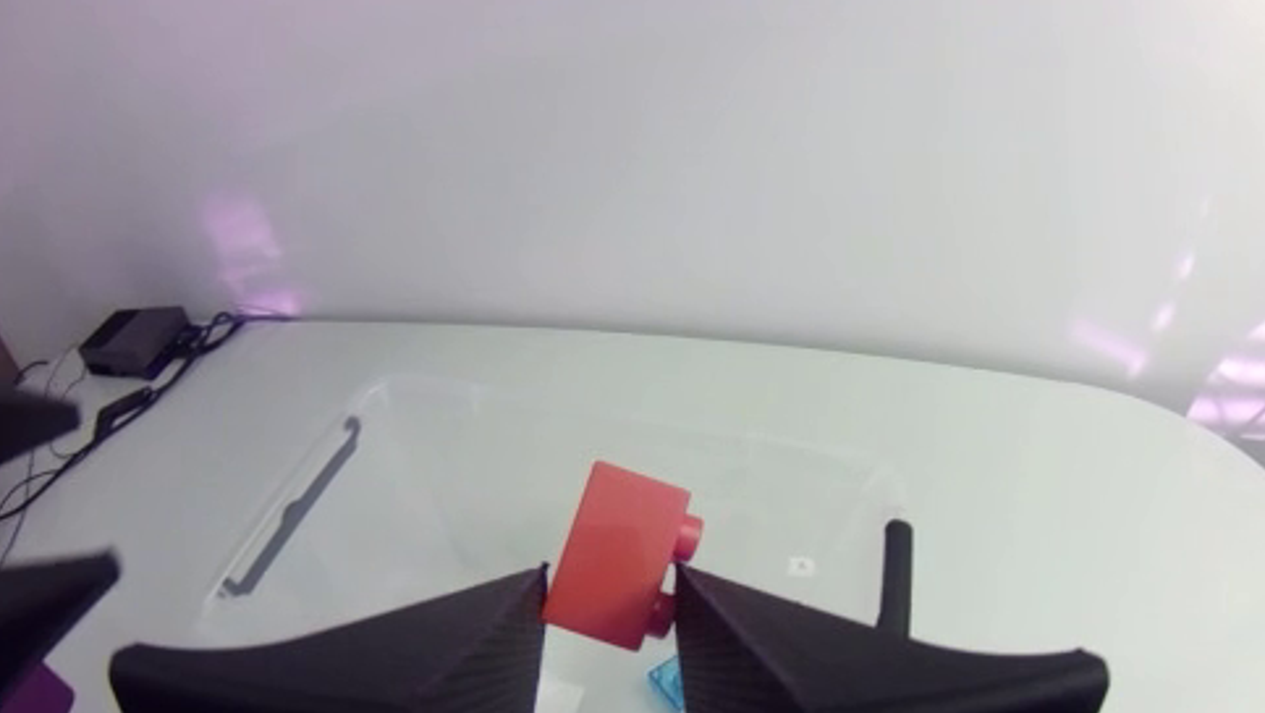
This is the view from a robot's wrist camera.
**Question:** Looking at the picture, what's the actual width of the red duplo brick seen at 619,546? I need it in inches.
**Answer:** 0.8 in.

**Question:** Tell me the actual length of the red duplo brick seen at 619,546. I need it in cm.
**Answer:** 3.3 cm.

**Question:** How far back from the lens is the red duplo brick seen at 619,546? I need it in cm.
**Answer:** 11.1 cm.

